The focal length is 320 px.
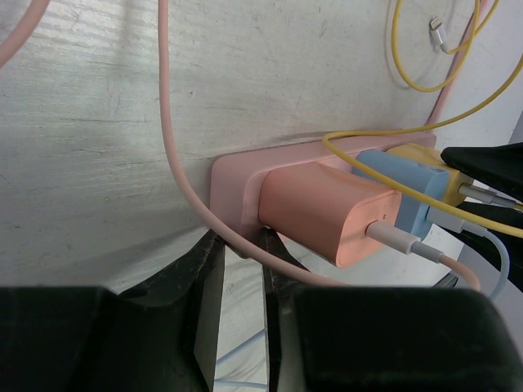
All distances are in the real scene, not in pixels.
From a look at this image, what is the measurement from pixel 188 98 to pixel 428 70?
8.99 inches

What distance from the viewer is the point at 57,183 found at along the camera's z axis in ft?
0.354

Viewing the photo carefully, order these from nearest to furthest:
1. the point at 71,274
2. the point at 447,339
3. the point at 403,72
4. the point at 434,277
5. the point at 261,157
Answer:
the point at 447,339, the point at 71,274, the point at 261,157, the point at 403,72, the point at 434,277

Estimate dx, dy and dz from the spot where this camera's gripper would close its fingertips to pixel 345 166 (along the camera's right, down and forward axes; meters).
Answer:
(0.055, -0.034, 0.026)

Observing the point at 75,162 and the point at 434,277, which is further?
the point at 434,277

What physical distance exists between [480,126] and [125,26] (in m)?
0.477

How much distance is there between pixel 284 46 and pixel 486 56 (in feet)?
1.039

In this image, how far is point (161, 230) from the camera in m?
0.143

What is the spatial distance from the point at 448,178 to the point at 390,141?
5.7 centimetres

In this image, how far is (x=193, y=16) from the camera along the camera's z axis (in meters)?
0.119

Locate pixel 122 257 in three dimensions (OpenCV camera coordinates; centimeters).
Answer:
(-5.6, 2.5, 13.5)

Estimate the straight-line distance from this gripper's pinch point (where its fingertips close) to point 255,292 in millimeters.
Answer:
78

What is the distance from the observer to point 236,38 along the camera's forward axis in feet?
0.440

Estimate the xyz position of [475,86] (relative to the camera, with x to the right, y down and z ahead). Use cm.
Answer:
(24.7, -12.6, 35.7)

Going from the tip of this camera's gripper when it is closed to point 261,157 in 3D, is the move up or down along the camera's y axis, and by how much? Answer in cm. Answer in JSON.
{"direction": "up", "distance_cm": 3.7}

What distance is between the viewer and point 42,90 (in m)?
0.095

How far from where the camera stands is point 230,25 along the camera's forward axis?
0.427ft

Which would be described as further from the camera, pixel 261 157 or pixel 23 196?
pixel 261 157

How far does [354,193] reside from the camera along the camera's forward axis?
12.1 cm

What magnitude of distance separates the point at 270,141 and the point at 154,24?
3.12 inches

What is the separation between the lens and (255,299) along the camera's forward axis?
216 millimetres

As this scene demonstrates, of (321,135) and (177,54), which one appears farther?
(321,135)

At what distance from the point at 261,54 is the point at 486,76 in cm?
35.9

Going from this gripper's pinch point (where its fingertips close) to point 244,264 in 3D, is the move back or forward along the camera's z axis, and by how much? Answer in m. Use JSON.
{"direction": "forward", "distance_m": 0.045}

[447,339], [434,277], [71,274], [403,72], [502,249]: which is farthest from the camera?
[434,277]

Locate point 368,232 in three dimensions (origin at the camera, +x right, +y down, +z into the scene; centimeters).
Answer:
(4.4, 1.3, 12.4)

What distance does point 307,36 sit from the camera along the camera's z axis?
0.160 m
